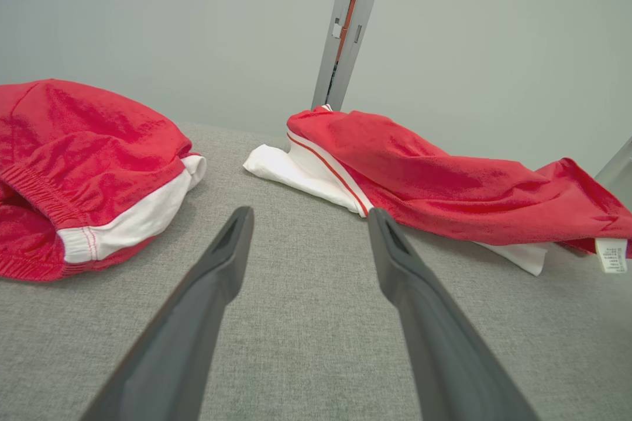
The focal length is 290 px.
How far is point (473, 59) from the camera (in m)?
0.670
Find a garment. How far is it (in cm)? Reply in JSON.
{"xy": [66, 168], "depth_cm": 20.2}
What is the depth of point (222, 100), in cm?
68.5
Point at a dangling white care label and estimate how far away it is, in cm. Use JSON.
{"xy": [610, 246], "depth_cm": 23.6}
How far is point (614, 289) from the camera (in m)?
0.296
